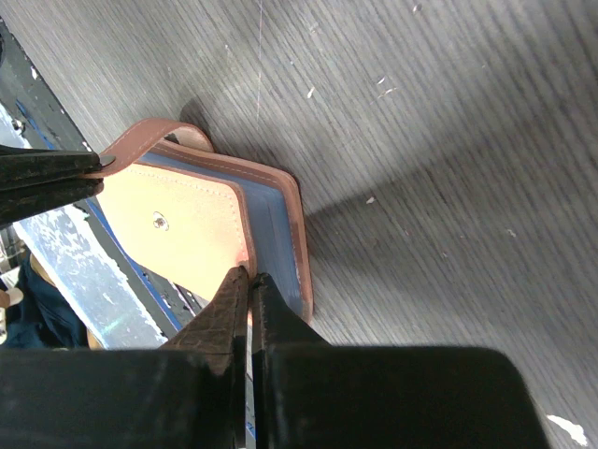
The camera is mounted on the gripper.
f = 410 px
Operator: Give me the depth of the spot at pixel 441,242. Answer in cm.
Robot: 11.1
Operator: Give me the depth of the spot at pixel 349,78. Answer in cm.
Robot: 10.2
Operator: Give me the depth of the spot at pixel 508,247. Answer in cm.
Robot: 9.9
